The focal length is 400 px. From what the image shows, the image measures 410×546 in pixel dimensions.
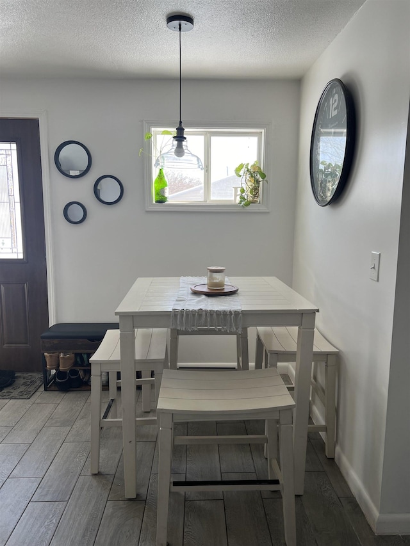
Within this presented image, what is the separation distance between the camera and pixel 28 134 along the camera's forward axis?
3102mm

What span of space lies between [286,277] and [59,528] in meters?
2.32

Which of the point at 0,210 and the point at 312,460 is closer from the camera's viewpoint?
the point at 312,460

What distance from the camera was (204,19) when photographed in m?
2.09

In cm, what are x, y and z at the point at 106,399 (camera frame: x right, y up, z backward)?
(-73, -93, -294)

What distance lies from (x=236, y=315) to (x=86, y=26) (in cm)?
178

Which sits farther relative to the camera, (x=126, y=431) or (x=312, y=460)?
(x=312, y=460)

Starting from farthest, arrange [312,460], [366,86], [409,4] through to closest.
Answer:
[312,460]
[366,86]
[409,4]

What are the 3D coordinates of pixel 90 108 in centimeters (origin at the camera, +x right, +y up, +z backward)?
(-88, 126, -305)

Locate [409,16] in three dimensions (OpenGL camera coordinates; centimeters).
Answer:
(76, 95, -147)

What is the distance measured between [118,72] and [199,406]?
244 cm

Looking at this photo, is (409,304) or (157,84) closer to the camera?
(409,304)

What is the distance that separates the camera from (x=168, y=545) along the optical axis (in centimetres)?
164

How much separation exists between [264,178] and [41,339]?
2.12 metres

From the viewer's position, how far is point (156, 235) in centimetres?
322

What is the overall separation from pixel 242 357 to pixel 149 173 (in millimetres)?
1600

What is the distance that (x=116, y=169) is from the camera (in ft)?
10.3

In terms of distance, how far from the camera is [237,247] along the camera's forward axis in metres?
3.26

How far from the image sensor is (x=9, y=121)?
308cm

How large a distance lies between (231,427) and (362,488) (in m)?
0.90

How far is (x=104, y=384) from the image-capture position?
311 centimetres

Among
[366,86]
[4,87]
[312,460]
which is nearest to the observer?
[366,86]

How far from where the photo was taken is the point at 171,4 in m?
1.95
